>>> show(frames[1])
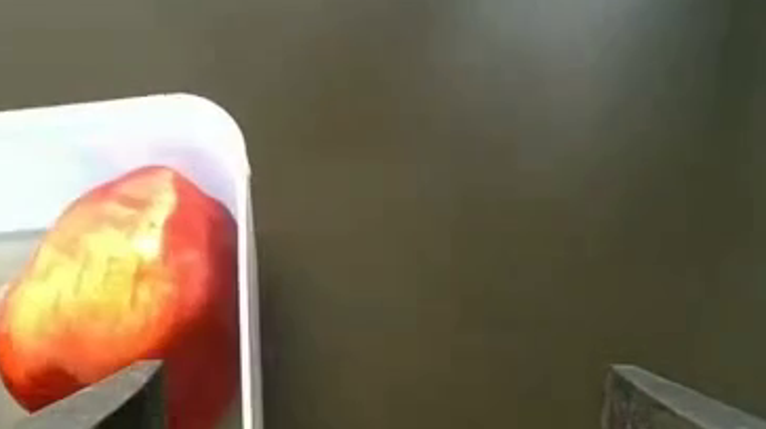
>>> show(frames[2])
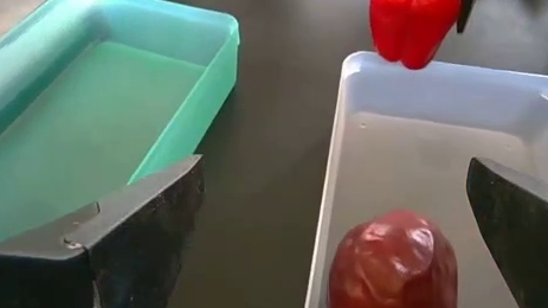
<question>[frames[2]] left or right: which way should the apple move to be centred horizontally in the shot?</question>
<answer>Left</answer>
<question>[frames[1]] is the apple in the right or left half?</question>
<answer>Left</answer>
